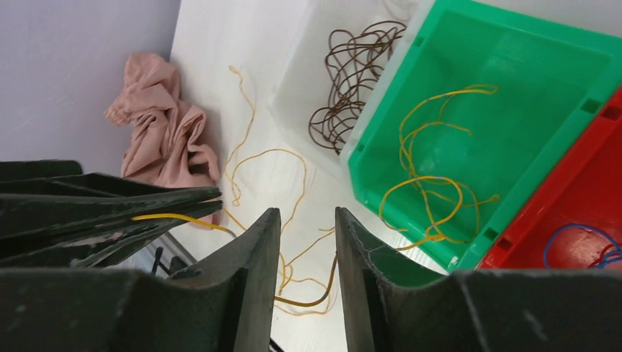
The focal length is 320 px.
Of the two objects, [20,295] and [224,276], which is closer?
[20,295]

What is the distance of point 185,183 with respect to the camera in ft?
1.585

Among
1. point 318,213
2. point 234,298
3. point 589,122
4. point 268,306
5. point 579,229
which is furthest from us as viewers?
point 318,213

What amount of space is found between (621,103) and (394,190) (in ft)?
0.544

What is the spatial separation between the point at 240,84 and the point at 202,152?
0.409ft

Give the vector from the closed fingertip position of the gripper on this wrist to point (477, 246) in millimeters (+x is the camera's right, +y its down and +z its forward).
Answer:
(111, 29, 56)

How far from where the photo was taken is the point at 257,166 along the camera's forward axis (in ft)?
1.499

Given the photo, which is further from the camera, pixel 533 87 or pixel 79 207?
pixel 533 87

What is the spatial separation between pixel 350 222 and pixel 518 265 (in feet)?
0.679

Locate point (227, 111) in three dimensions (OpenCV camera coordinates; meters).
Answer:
(-0.131, -0.104, 0.505)

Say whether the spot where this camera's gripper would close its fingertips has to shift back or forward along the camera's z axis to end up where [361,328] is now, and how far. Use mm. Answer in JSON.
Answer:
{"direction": "back", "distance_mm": 74}

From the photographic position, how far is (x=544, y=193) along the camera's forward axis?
180 mm

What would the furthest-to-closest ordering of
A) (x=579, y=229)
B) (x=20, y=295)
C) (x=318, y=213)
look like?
(x=318, y=213), (x=579, y=229), (x=20, y=295)

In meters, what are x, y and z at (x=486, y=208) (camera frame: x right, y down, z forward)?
(0.150, 0.027, 0.267)

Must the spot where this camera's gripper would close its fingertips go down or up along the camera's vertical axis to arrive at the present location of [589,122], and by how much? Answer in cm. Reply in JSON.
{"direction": "up", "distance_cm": 4.6}

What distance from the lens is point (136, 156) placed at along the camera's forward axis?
1.760ft

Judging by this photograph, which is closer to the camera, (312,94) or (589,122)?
(589,122)

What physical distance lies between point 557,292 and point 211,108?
55.0cm

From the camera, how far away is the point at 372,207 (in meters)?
0.298

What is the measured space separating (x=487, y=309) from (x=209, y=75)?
0.571 meters

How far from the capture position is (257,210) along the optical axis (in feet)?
1.490

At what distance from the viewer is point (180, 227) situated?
1.936ft

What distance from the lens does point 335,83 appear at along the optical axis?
1.201 ft

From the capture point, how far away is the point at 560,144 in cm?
17.7

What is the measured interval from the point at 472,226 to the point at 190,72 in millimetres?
525

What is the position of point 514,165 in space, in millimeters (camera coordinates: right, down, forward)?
(167, -10, 255)

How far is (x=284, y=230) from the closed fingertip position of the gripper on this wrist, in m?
0.277
